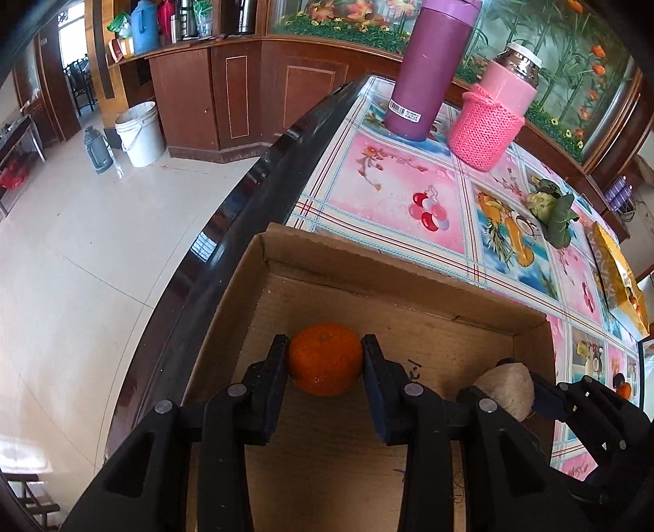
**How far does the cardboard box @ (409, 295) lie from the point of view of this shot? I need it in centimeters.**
14.2 centimeters, roughly.

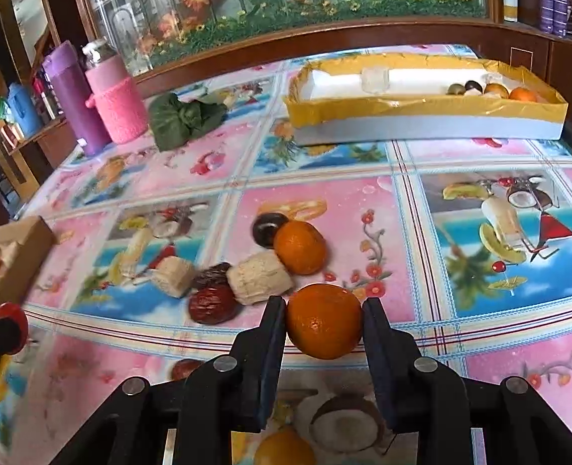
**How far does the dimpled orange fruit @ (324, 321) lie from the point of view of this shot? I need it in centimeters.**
11.0 centimeters, roughly.

